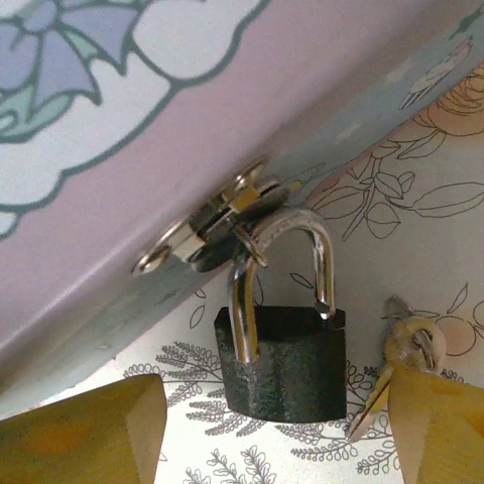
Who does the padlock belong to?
I can't tell from the photo who owns it.

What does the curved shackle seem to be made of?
Shiny, silvery metal, probably steel.

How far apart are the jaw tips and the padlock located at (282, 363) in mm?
around 7 millimetres

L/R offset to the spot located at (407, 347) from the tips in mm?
35 millimetres right

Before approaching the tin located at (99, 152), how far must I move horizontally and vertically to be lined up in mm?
20 millimetres left / 62 millimetres up

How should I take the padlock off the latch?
Hold it by its body and turn it so the free end of the open shackle slips back out through the latch loop, without tugging on the latch.

